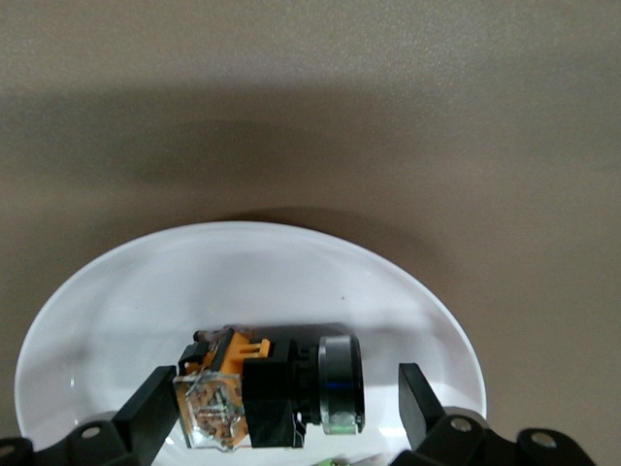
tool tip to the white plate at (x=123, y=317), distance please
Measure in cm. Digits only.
7.2

